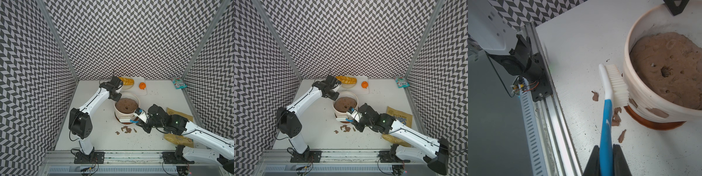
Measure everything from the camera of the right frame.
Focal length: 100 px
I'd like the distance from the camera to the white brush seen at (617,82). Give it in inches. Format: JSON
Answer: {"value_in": 5.1}
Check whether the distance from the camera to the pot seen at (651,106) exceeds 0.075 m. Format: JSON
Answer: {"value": true}
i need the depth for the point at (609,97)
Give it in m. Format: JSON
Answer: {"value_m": 0.109}
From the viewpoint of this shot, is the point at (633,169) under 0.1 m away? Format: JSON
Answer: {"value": false}
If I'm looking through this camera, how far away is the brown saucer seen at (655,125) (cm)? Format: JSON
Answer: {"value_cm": 24.1}
